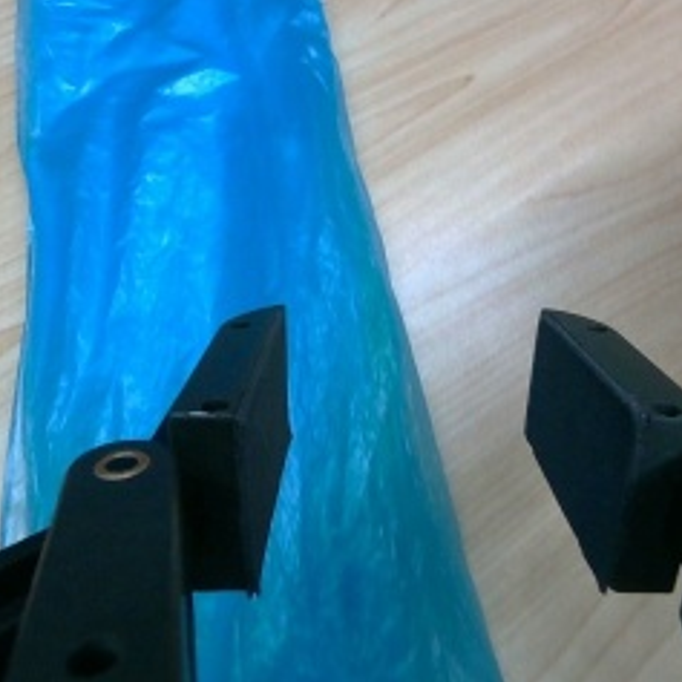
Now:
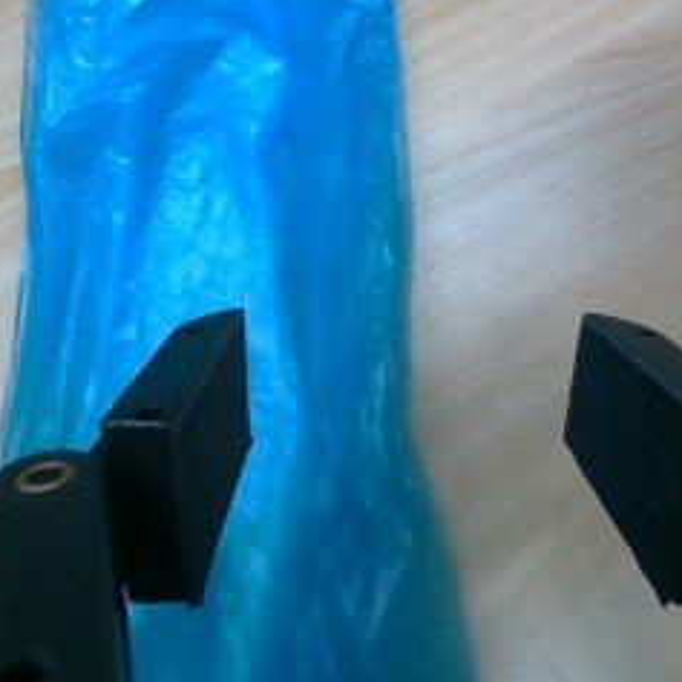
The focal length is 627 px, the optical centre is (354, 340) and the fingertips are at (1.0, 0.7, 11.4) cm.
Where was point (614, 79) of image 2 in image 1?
[561, 218]
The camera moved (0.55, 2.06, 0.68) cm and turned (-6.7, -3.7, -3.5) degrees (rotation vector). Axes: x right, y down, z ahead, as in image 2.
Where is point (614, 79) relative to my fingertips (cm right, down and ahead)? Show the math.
Same point in image 1: (561, 218)
Lens distortion: small
With the camera's turn undone = (561, 218) rotated by (6.7, 3.7, 3.5) degrees = (624, 151)
Shift in y = 151 - 79 = 72 px
Pixels from centre = 151 - 340 = -189 px
Depth = (focal length * move down - pixels from centre * move ahead) / shift = (627 * 2.06 - (-189) * 0.68) / 72 = (1291.62 - (-128.52)) / 72 = 1420.14 / 72 = 19.7 cm
Right of the camera = (x - centre x) * depth / focal length = (614 - 354) * 19.7 / 627 = 8.2 cm
Down from the camera = (y - centre y) * depth / focal length = (79 - 340) * 19.7 / 627 = -8.2 cm
Offset = (right, down, depth) - fingertips = (8.2, -8.2, 19.7) - (1.0, 0.7, 11.4) = (7.2, -8.9, 8.3) cm
Would closing now pinch that exact spot? no
